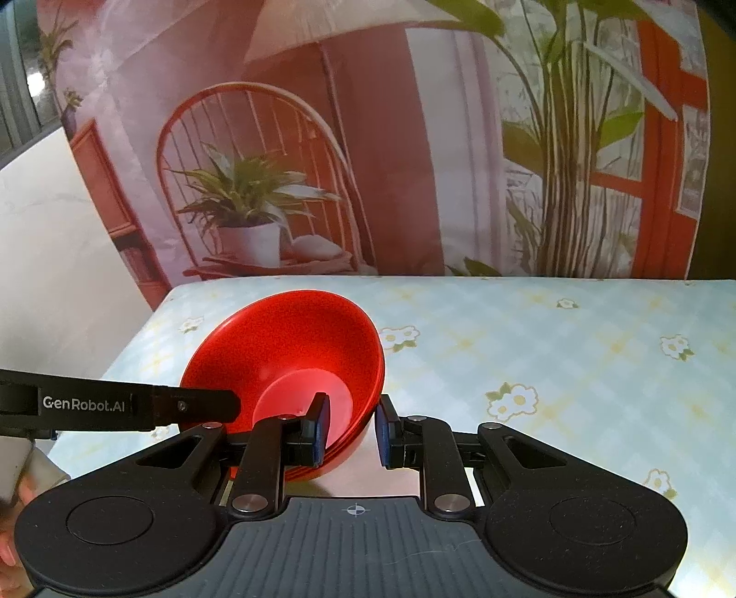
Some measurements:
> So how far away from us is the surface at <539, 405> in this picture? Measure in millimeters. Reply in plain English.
The surface at <539, 405> sits 252 mm from the camera.
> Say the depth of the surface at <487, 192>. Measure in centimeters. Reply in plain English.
From the viewpoint of this photo, the surface at <487, 192> is 40.0 cm away.
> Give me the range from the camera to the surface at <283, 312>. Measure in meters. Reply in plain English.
The camera sees the surface at <283, 312> at a depth of 0.191 m.
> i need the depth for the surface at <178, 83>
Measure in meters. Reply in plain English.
From the viewpoint of this photo, the surface at <178, 83> is 0.412 m away.
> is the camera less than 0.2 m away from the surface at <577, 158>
No
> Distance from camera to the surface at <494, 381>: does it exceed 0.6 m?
No
